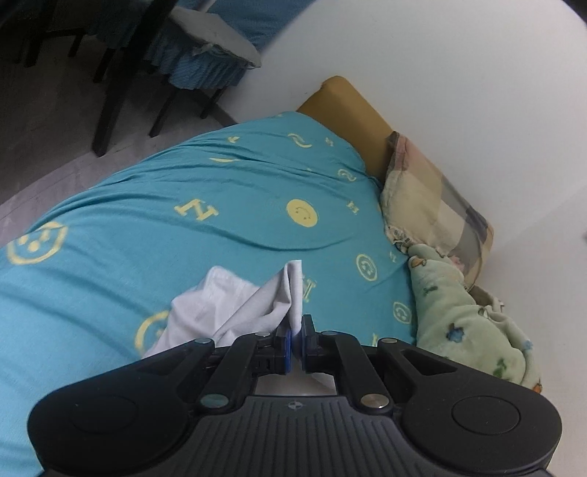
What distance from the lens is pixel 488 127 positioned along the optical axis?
2.860 feet

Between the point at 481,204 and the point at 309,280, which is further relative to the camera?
the point at 481,204

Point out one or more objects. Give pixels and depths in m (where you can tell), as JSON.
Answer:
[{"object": "white garment", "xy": [235, 308]}, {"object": "teal sheet", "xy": [183, 206], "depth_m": 0.337}, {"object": "pale green fleece blanket", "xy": [466, 316], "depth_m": 0.576}, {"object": "checked pillow", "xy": [429, 198], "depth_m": 0.897}]

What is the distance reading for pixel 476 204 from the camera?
1.078 metres

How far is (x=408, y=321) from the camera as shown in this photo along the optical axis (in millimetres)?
679

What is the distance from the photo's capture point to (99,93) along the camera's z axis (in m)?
0.774

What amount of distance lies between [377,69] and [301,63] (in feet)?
1.078

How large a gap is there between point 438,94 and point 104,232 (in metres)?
1.208

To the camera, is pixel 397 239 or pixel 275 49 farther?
pixel 275 49

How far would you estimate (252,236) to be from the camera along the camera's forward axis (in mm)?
393

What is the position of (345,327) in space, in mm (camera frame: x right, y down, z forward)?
(81, 123, 448)

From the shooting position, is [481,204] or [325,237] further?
[481,204]

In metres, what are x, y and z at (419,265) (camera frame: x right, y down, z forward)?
(0.378, 0.032, 0.784)

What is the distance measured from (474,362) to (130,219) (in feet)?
2.235

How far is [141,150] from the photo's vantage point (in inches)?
32.64

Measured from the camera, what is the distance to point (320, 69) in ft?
3.184

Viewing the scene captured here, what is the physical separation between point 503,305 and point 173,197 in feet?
3.900

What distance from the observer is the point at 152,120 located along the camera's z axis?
3.073ft
